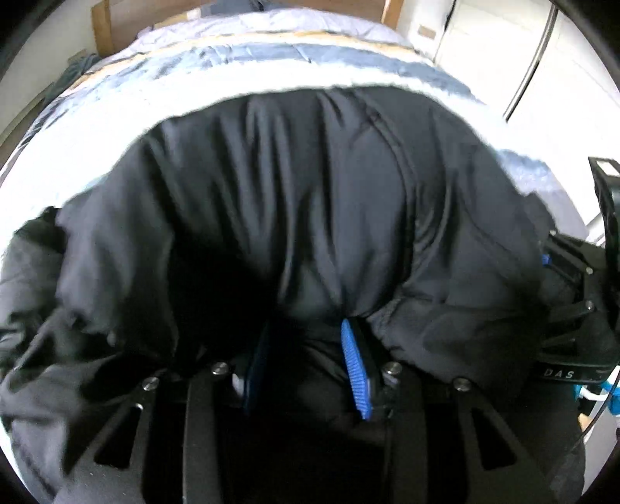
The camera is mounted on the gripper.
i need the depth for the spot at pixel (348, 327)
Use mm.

108

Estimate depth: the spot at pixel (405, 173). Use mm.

100

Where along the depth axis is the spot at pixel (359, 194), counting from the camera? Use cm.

10.5

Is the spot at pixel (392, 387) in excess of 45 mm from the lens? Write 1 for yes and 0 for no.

1

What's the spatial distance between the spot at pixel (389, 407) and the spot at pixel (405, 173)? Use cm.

9.7

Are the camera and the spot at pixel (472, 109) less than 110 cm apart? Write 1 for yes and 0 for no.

1

